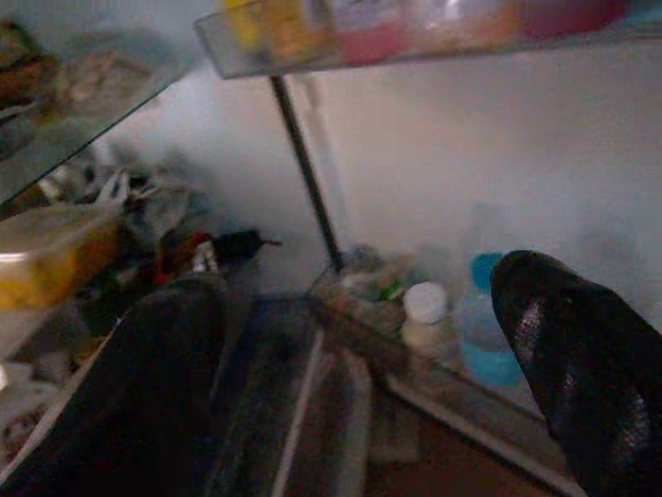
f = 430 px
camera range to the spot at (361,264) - 0.63 metres
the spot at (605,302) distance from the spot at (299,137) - 0.52 metres
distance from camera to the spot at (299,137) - 0.56 metres
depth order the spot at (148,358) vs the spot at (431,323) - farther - the spot at (431,323)
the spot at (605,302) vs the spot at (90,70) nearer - the spot at (605,302)
